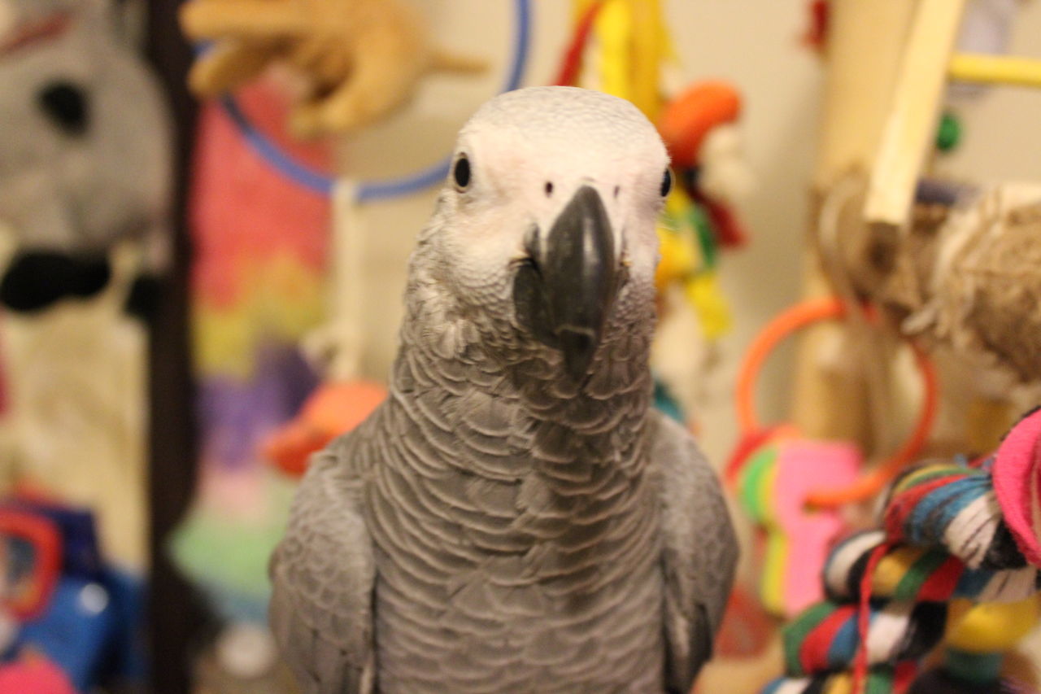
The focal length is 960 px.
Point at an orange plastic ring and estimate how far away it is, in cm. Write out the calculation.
Pixel: (798, 323)
Edges: (762, 331), (903, 464)
Span in pixels = sqrt((903 - 762)^2 + (464 - 331)^2) = 194 px
Actual span ≈ 7.0 cm
Distance = focal length * actual span / span in pixels = 960 * 7.0 / 194 = 34.6 cm
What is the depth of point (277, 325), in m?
0.46
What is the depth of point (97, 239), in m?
0.42
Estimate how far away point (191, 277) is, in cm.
45.4
